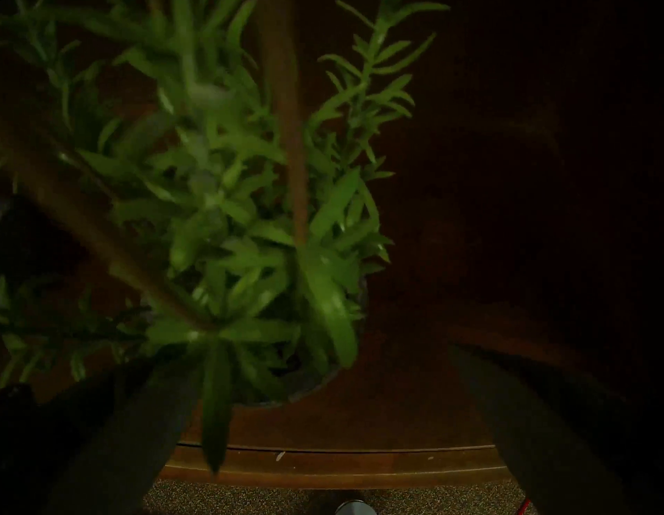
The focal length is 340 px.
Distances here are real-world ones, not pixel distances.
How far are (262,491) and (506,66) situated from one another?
94.4 cm

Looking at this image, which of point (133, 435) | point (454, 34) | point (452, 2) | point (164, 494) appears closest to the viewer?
point (133, 435)

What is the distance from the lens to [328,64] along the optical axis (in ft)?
0.913

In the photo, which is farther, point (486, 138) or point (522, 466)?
point (486, 138)

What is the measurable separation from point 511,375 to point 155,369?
0.090 m

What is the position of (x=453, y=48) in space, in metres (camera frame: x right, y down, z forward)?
(0.101, -0.173, 0.261)

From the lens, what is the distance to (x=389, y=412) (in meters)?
0.180

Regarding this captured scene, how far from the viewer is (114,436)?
2.47 inches

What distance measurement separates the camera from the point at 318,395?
18.4 centimetres

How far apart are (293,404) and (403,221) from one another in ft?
0.484

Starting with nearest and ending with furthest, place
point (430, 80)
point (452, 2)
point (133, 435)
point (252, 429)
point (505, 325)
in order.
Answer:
point (133, 435), point (252, 429), point (505, 325), point (452, 2), point (430, 80)

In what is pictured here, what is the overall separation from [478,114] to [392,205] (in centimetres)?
14.8

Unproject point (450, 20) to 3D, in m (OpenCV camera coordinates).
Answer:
(0.092, -0.185, 0.241)

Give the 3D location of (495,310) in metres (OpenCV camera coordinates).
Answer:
(0.107, 0.035, 0.215)

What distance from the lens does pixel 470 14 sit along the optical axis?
0.774ft

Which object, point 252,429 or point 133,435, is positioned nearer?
point 133,435

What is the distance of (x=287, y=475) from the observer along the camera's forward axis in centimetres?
17.1

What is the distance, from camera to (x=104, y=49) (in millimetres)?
257

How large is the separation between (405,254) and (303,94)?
0.179 m

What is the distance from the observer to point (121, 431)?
0.213 ft

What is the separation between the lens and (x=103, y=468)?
58 mm

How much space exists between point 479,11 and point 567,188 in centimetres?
16.6

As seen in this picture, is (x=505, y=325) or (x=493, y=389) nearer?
(x=493, y=389)
